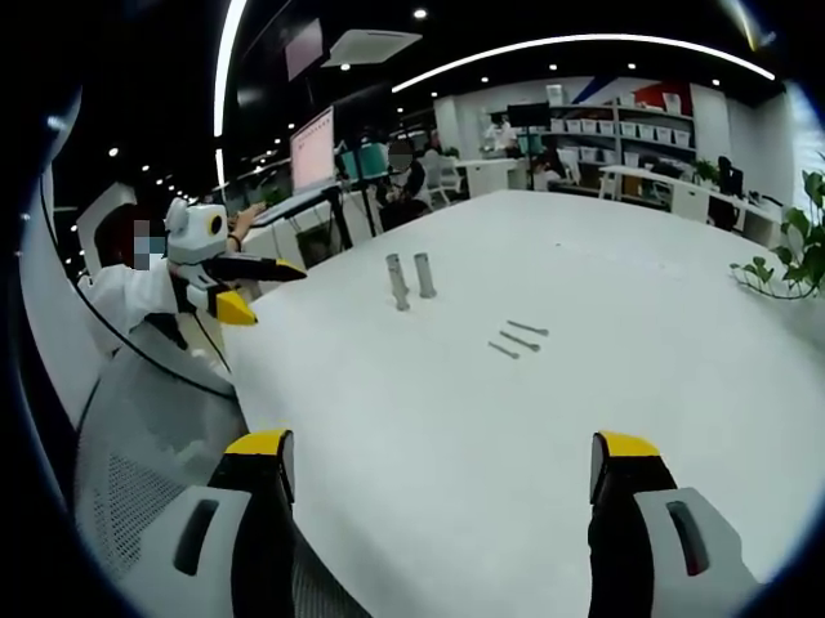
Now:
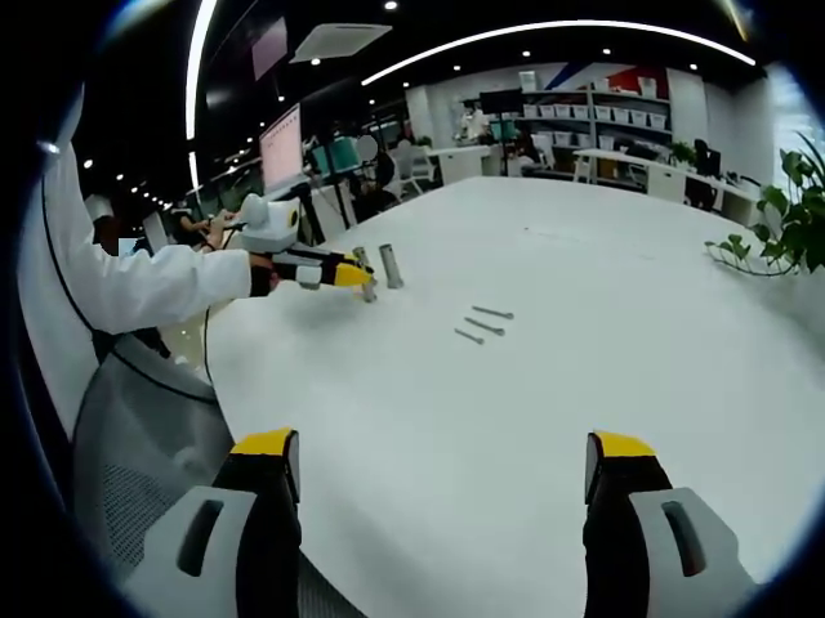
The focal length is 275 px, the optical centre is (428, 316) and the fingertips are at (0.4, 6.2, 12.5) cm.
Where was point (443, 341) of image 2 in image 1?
[475, 353]
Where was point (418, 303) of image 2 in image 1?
[450, 313]
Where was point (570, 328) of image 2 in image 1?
[601, 346]
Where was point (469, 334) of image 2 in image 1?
[504, 348]
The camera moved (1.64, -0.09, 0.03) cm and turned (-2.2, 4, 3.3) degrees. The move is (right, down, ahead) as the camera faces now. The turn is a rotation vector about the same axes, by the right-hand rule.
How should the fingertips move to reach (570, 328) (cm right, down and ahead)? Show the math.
In image 1: (601, 346)
Lens distortion: too large to triangulate
Depth by eye ≈ 26.7 cm
Right of the camera ≈ 15.2 cm
Down from the camera ≈ 1.4 cm
Offset = (right, down, depth) − fingertips = (15.2, 1.4, 26.7) − (0.4, 6.2, 12.5) = (14.8, -4.8, 14.2) cm
Would closing now pinch that exact spot? no
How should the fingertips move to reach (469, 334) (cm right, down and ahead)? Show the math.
In image 1: (504, 348)
Lens distortion: too large to triangulate
Depth by eye ≈ 29.4 cm
Right of the camera = (x − centre x) × depth / focal length = (469 − 428) × 29.4 / 275 = 4.4 cm
Down from the camera = (y − centre y) × depth / focal length = (334 − 316) × 29.4 / 275 = 1.9 cm
Offset = (right, down, depth) − fingertips = (4.4, 1.9, 29.4) − (0.4, 6.2, 12.5) = (4.0, -4.3, 16.9) cm
Would closing now pinch that exact spot? no
